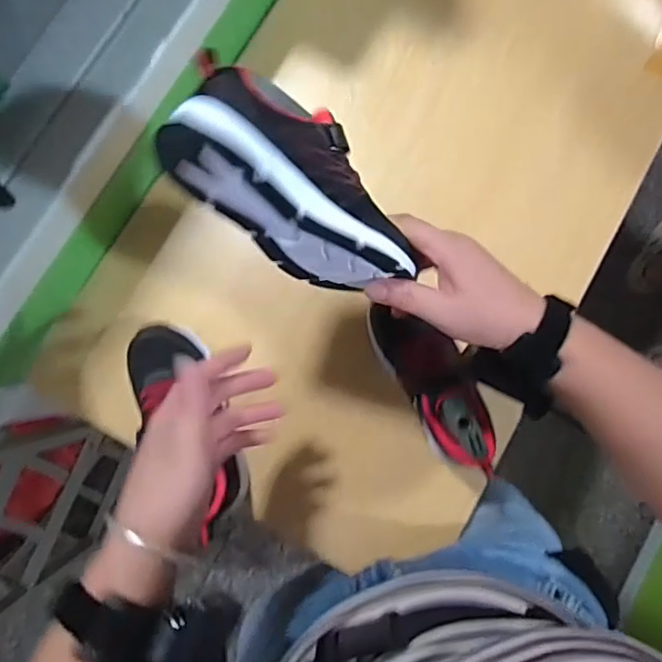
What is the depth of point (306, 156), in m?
0.37
